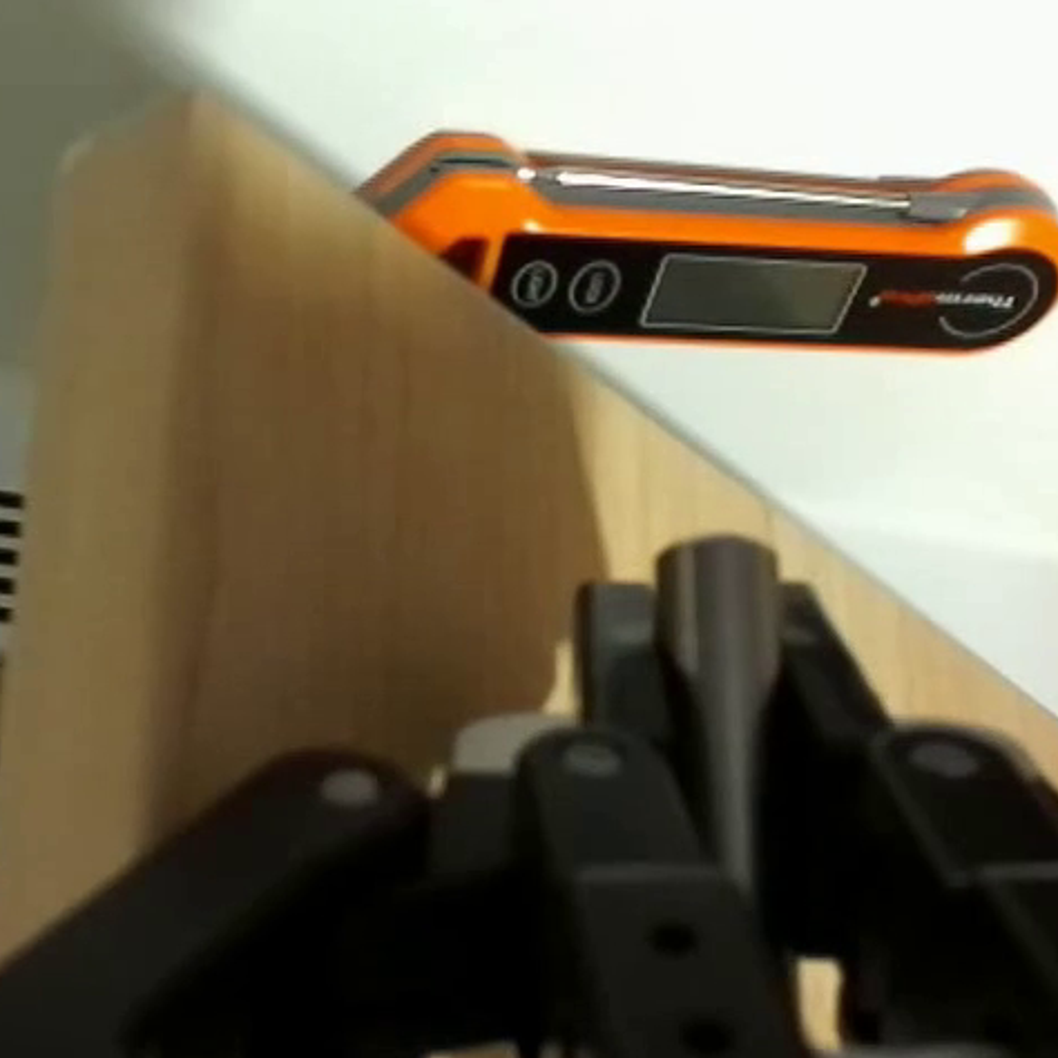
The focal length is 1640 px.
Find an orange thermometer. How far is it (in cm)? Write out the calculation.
Pixel: (755, 266)
Edges: (710, 341), (722, 170)
Span in pixels = sqrt((722 - 710)^2 + (341 - 170)^2) = 171 px
Physical span ≈ 3.7 cm
Distance from the camera = focal length * physical span / span in pixels = 1640 * 3.7 / 171 = 35.5 cm
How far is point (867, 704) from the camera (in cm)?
14.2
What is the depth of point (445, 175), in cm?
32.7
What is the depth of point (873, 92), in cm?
33.9
